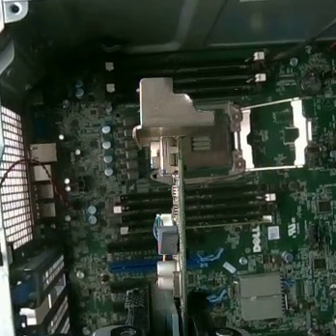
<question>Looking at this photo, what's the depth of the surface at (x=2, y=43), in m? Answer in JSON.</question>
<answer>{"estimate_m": 0.236}</answer>
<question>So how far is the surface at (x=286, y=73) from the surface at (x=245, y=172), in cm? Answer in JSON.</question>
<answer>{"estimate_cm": 10.7}</answer>
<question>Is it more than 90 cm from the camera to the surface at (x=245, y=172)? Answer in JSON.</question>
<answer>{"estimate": false}</answer>
